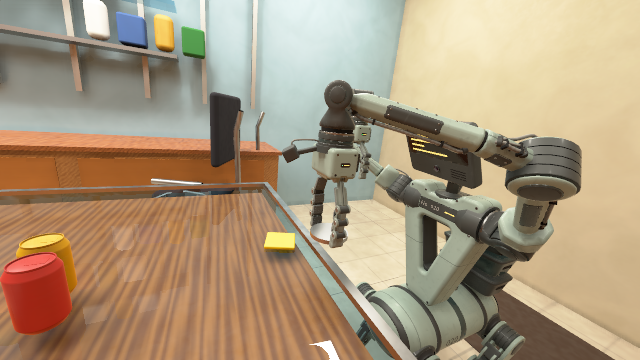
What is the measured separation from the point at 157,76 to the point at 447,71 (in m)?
2.944

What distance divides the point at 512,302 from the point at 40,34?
3922 mm

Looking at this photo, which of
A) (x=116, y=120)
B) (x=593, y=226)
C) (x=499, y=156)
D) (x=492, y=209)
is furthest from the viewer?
(x=116, y=120)

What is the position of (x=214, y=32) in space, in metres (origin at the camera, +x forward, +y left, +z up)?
(2.333, 1.029, 1.439)

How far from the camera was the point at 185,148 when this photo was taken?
186.6 centimetres

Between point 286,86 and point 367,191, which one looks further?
point 367,191

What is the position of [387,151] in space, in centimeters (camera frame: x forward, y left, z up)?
(348.7, -98.4, 41.6)

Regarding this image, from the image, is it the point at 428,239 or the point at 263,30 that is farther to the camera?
the point at 263,30

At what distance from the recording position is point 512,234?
0.559 meters

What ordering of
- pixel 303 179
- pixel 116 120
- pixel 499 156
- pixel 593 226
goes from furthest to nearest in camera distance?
pixel 303 179, pixel 116 120, pixel 593 226, pixel 499 156

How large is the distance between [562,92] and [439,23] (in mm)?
1497

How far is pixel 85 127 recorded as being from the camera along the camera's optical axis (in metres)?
2.122

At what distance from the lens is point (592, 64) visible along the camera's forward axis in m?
1.643

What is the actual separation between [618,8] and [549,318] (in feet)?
6.872

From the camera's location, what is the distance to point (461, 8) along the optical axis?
245.2cm

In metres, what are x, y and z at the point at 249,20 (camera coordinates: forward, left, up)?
(2.430, 0.717, 1.621)

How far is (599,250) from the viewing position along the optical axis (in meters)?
1.635

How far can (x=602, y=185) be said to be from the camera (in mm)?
1615

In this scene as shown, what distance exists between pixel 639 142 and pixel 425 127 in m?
2.122

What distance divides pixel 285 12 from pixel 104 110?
199.2cm

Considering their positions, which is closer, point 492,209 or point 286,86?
point 492,209

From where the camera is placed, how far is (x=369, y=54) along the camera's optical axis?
3102 mm

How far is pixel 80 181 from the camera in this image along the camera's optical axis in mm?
1627
